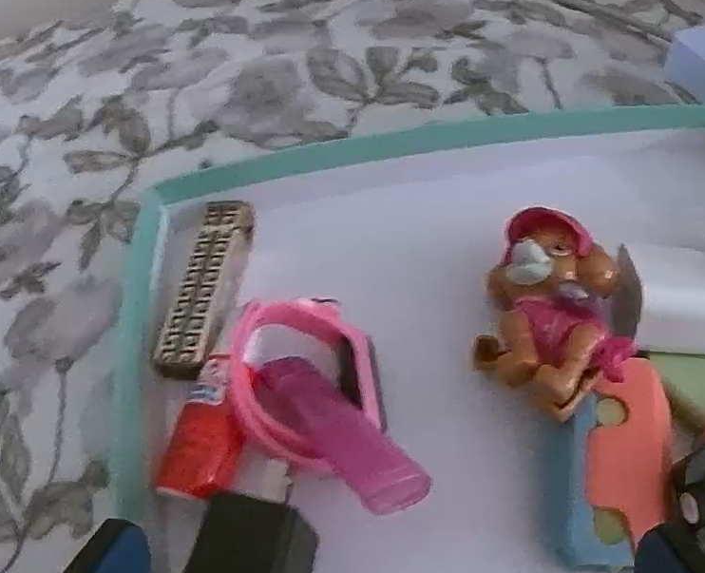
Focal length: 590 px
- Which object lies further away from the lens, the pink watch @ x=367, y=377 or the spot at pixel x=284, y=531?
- The pink watch @ x=367, y=377.
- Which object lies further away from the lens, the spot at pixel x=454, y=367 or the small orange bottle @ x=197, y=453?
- The spot at pixel x=454, y=367.
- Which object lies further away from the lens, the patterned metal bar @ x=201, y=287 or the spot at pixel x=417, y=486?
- The patterned metal bar @ x=201, y=287.
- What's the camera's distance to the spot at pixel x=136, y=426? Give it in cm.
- Approximately 19.0 cm.
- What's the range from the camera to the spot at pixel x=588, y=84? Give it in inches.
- Approximately 11.7 in.
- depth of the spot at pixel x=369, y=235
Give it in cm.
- Approximately 24.6 cm.
